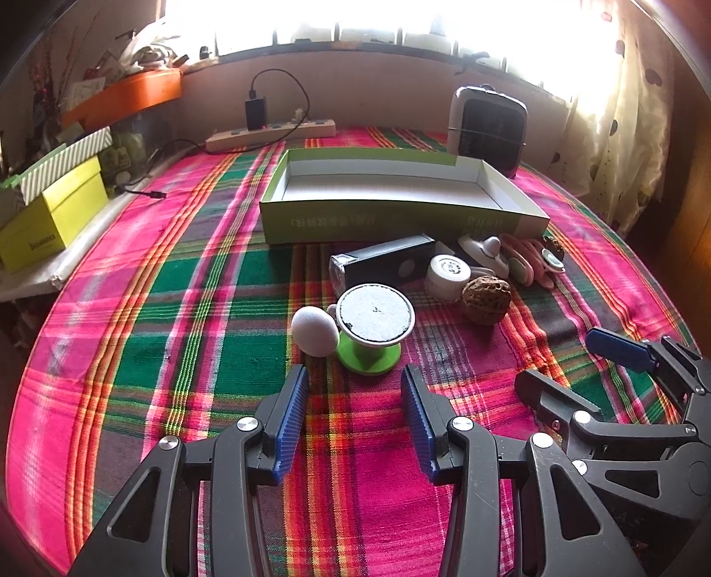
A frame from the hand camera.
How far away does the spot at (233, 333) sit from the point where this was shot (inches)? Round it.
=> That's 6 inches.
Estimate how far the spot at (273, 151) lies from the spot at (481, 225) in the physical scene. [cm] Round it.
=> They're about 35 centimeters apart.
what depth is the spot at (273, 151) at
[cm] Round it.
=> Roughly 38 centimeters from the viewpoint.
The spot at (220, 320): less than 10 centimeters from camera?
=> No
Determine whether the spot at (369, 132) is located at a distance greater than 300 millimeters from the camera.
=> Yes
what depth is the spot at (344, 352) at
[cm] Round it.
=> Roughly 13 centimeters from the viewpoint.
